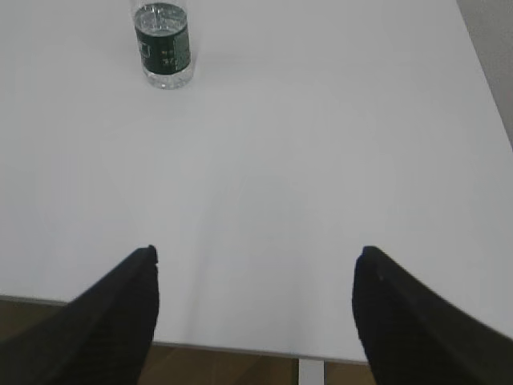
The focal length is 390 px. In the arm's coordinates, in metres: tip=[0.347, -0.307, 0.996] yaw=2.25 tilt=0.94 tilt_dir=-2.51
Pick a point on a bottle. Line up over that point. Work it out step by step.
Bottle: pixel (159, 19)
Where the gripper would land: (229, 347)
Offset right in the image ≈ -0.082 m
Offset up in the image ≈ 0.305 m
Image right, in the arm's axes = (cos(yaw), sin(yaw)) = (cos(2.25), sin(2.25)) = (-0.628, 0.778)
Image up, in the arm's axes = (-sin(yaw), cos(yaw)) = (-0.778, -0.628)
Move = offset right * image right + offset up * image up = -0.082 * (-0.628, 0.778) + 0.305 * (-0.778, -0.628) = (-0.186, -0.255) m
Goal = tip + move = (0.347, -0.307) + (-0.186, -0.255) = (0.161, -0.562) m
Distance to move = sqrt((-0.186)^2 + (-0.255)^2) = 0.316 m
Lined up to begin with (within 0.02 m)? 0.316 >= 0.02, so no
